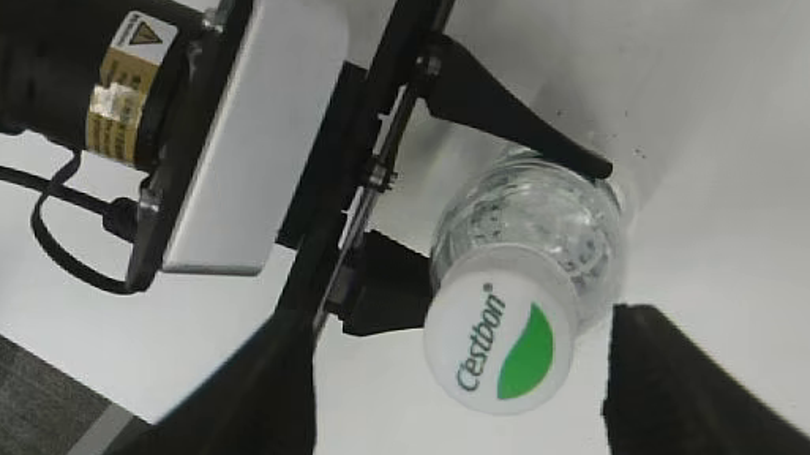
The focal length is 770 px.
A graduated filter darkens the photo progressively toward its bottom edge. Which of the cap @ x=499, y=343 or the bottle @ x=539, y=226 gets darkened more?
[A] the bottle
[B] the cap
-> B
If the bottle @ x=539, y=226 were shoved to the left across the picture, would it head toward the middle or the edge?
[A] the middle
[B] the edge
-> A
